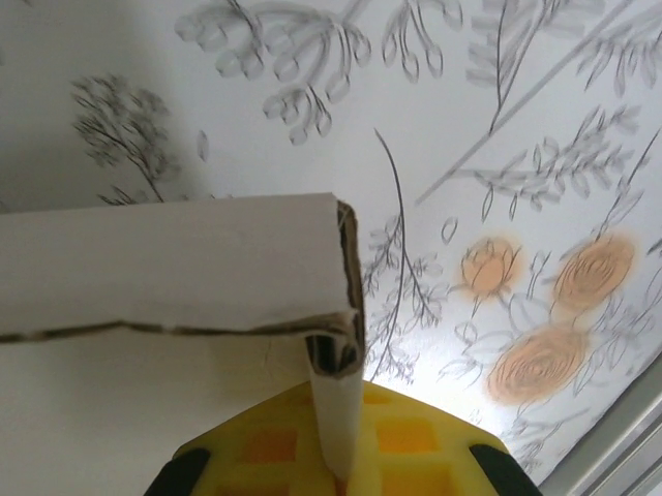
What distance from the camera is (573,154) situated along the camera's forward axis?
105mm

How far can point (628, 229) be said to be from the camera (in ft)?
0.401

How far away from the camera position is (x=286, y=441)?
0.224ft

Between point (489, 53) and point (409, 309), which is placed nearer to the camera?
point (489, 53)

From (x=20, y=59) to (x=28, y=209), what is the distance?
1.18 inches

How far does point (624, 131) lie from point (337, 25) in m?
0.080

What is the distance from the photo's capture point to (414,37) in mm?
83

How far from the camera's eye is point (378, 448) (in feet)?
0.210

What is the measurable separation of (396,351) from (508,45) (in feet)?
0.294

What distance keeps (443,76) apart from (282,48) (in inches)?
1.39

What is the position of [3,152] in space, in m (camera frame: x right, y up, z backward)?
(-0.065, 0.019, -0.079)

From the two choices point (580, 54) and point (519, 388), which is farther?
point (519, 388)

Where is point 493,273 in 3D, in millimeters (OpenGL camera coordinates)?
(48, -8, -120)

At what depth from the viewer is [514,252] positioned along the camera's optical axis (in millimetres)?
118

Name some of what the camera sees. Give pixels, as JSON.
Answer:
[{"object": "paper box", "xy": [156, 258]}]

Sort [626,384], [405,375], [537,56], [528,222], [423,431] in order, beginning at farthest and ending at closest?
1. [626,384]
2. [405,375]
3. [528,222]
4. [537,56]
5. [423,431]

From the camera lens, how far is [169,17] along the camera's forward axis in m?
0.073

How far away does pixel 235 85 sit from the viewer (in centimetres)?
8.1
